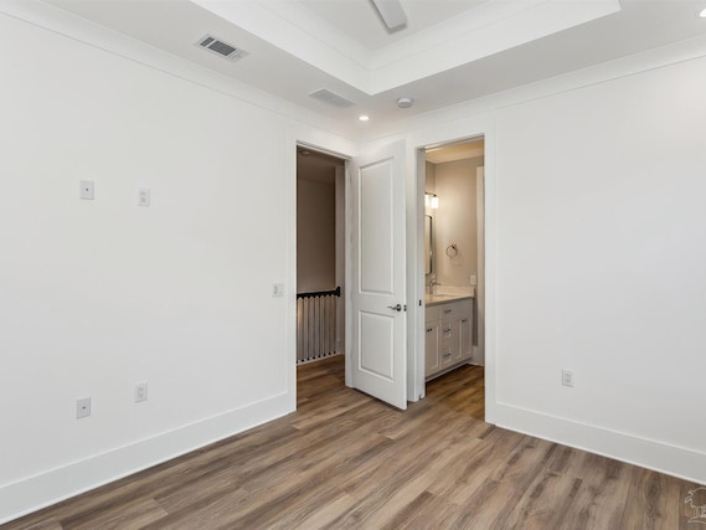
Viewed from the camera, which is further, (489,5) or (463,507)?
(489,5)

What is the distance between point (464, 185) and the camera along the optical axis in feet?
16.5

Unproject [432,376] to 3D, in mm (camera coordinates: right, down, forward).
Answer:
(868, 1217, 4248)

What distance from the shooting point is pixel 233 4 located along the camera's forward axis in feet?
7.12

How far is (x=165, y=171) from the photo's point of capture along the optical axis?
8.39 feet

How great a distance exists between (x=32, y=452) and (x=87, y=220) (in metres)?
1.25

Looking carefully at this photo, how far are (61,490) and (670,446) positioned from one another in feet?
11.5

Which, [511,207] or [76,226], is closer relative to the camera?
[76,226]

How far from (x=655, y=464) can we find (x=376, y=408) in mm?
1957

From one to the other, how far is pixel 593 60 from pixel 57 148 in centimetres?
326

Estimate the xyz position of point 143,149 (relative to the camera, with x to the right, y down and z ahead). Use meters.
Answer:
(-1.31, -0.72, 2.45)

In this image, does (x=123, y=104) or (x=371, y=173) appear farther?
(x=371, y=173)

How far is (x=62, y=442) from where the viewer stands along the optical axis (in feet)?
7.02

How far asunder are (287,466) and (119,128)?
231 cm

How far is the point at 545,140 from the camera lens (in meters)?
2.83

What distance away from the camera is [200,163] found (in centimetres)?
273

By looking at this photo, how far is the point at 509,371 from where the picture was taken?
9.94 feet

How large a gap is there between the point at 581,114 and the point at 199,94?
2.64 m

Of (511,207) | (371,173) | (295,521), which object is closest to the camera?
(295,521)

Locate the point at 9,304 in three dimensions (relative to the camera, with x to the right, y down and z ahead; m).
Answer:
(-1.73, 0.20, 1.99)

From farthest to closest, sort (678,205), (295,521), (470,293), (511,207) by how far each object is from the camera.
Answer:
1. (470,293)
2. (511,207)
3. (678,205)
4. (295,521)

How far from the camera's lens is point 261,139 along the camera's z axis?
3.10 meters

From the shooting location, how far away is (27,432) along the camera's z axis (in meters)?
2.03
